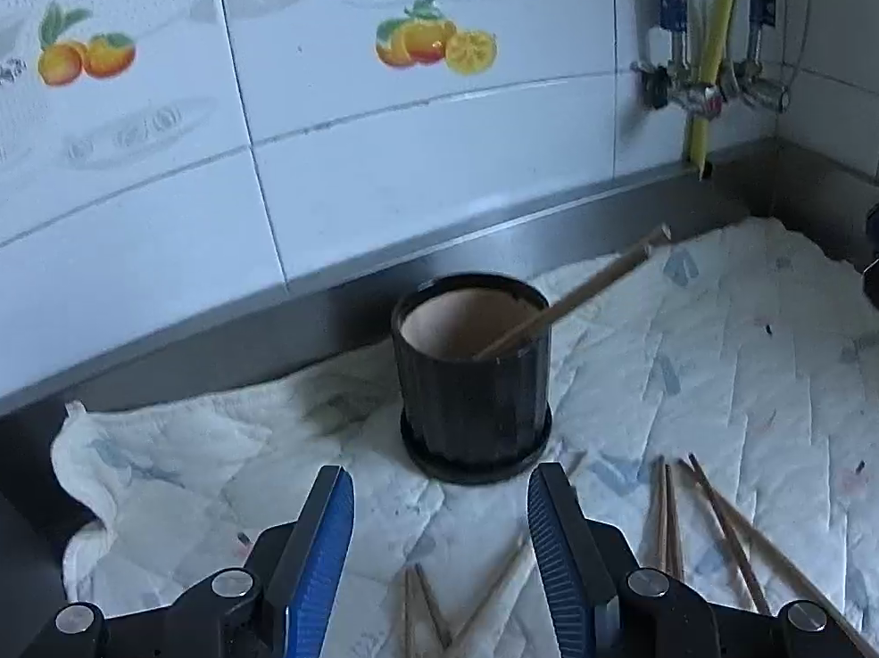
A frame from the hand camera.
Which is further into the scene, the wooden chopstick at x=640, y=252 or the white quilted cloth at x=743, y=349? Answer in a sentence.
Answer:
Looking at the wooden chopstick at x=640, y=252 and the white quilted cloth at x=743, y=349, the one further back is the white quilted cloth.
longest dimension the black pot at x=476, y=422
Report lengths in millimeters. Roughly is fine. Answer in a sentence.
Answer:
The longest visible dimension of the black pot at x=476, y=422 is 149 millimeters.
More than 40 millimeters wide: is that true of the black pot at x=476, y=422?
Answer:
Yes
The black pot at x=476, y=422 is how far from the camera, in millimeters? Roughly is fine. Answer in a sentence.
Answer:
The black pot at x=476, y=422 has a depth from the camera of 349 millimeters.
